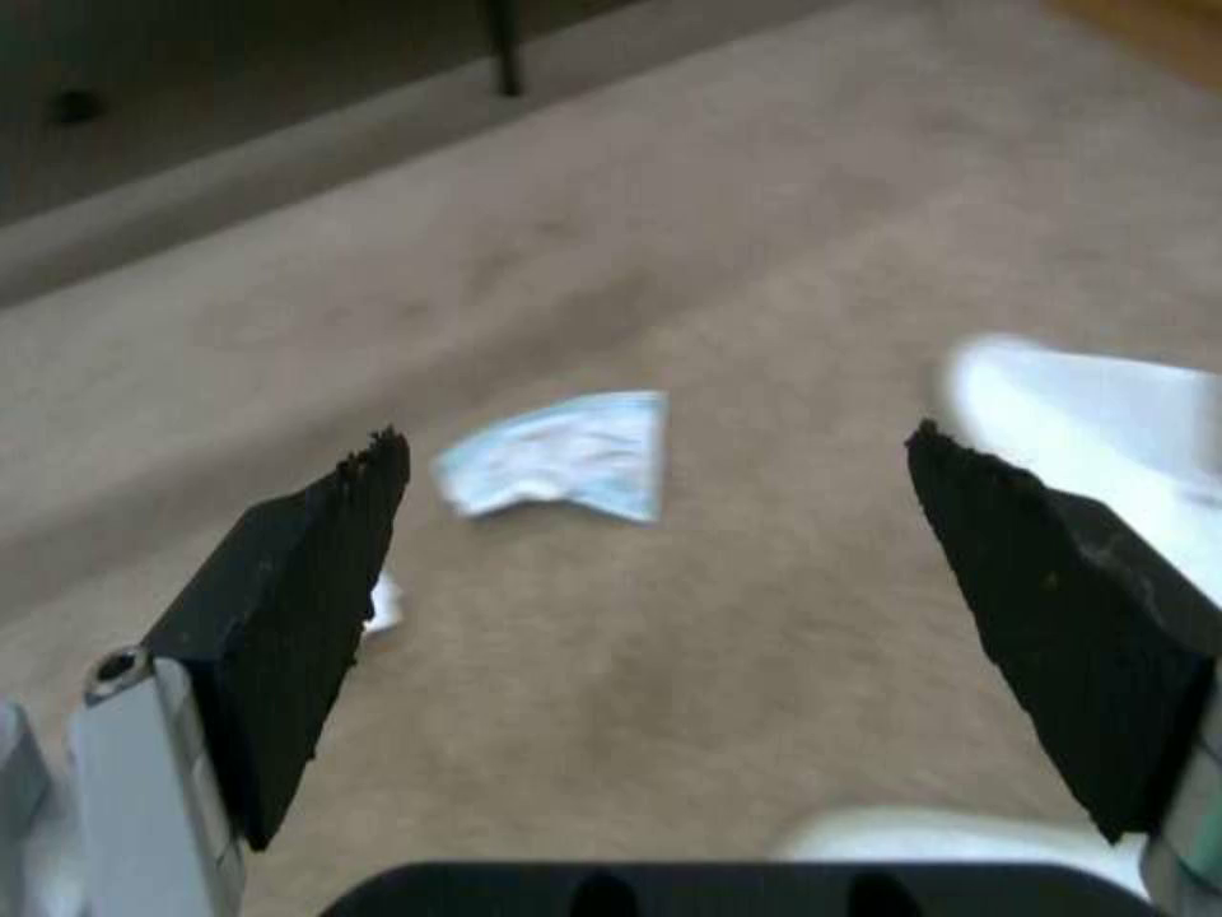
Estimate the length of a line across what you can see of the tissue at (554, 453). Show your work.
True size ≈ 16.0 cm
Edge pixels: (444, 450), (665, 458)
Size in the image = √((665 - 444)² + (458 - 450)²) = 221 px
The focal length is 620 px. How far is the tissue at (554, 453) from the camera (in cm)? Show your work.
Distance from the camera = focal length · true size / size in the image = 620 · 16.0 / 221 = 44.9 cm
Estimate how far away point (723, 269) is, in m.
0.546
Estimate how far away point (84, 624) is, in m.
0.421
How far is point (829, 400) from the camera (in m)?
0.459
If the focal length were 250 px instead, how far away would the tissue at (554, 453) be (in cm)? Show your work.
Distance from the camera = focal length · true size / size in the image = 250 · 16.0 / 221 = 18.1 cm
